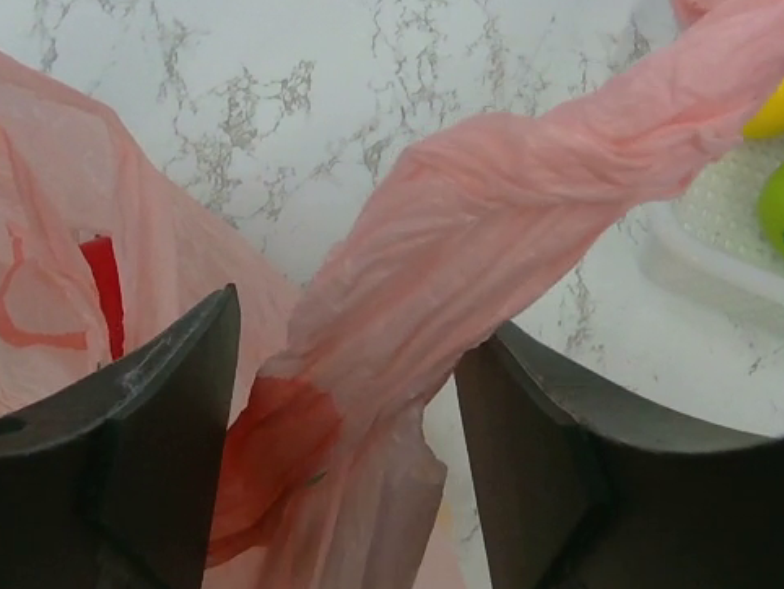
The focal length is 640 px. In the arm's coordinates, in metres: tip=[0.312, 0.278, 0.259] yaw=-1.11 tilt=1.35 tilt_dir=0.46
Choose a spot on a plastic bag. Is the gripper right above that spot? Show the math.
Plastic bag: at (488, 209)
Spot straight below the gripper: (341, 306)
Error right in the image ≈ 0.026 m
Error up in the image ≈ 0.001 m
Image right, in the arm's axes = (cos(yaw), sin(yaw)) = (cos(-1.11), sin(-1.11)) = (0.445, -0.896)
Image up, in the arm's axes = (-sin(yaw), cos(yaw)) = (0.896, 0.445)
Move = error right · image right + error up · image up = 0.026 · (0.445, -0.896) + 0.001 · (0.896, 0.445) = (0.012, -0.023) m
New position = tip + move = (0.312, 0.278) + (0.012, -0.023) = (0.324, 0.255) m
Length of the move = √(0.012² + (-0.023)²) = 0.026 m
Lined up (within 0.02 m)? 0.026 ≥ 0.02, so no
